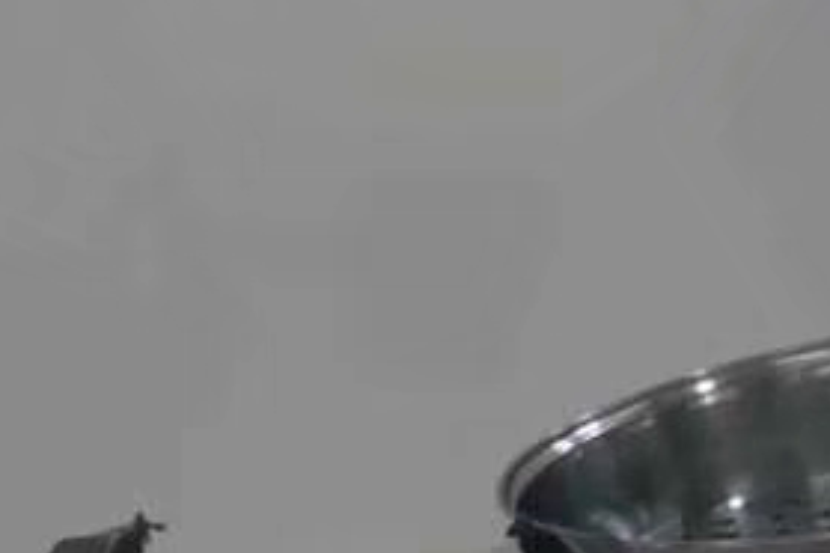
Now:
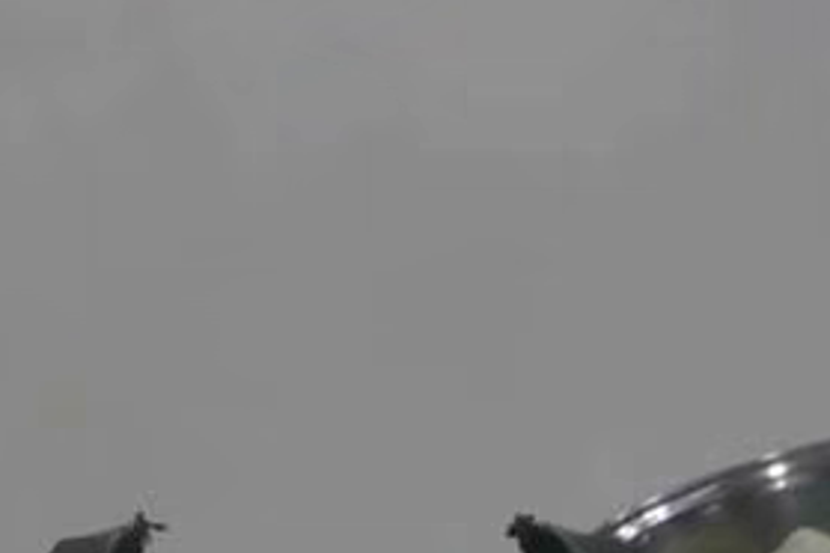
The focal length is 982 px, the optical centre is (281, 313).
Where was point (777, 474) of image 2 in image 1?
[706, 390]
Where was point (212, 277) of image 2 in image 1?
[152, 213]
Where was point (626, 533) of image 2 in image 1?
[562, 448]
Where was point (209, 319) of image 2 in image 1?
[150, 255]
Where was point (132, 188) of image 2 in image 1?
[70, 124]
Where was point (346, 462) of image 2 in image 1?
[289, 395]
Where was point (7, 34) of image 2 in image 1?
out of view
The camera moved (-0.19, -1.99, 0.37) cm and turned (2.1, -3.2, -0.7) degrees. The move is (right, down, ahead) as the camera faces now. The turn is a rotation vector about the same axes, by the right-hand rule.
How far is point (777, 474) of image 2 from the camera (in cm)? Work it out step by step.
Match in image 1: (706, 390)
Lens distortion: small
Corrected for the turn = (706, 390) rotated by (-2.1, 3.2, 0.7) degrees = (773, 435)
Parallax in y = 435 - 474 = -39 px
Pixels from centre = 435 - 313 = 122 px
Depth = (focal length * move down - pixels from centre * move ahead) / parallax = (982 * (-1.99) - 122 * 0.37) / (-39) = (-1954.18 - 45.14) / (-39) = -1999.32 / (-39) = 51.3 cm
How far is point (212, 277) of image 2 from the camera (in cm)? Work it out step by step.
Match in image 1: (152, 213)
Lens distortion: small
Corrected for the turn = (152, 213) rotated by (-2.1, 3.2, 0.7) degrees = (209, 249)
Parallax in y = 249 - 277 = -28 px
Pixels from centre = 249 - 313 = -64 px
Depth = (focal length * move down - pixels from centre * move ahead) / parallax = (982 * (-1.99) - (-64) * 0.37) / (-28) = (-1954.18 - (-23.68)) / (-28) = -1930.5 / (-28) = 68.9 cm
